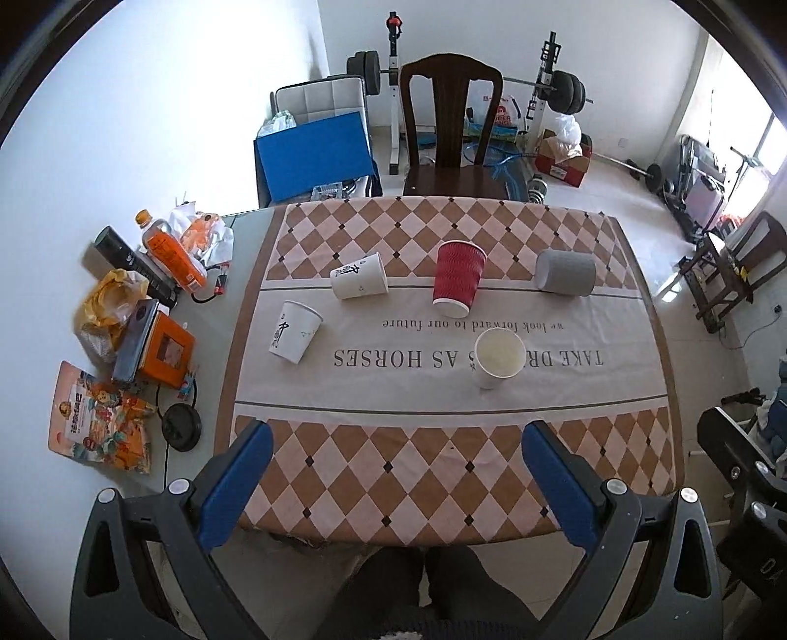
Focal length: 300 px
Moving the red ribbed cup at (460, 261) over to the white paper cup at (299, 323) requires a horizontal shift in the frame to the left.
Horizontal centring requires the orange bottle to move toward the right.
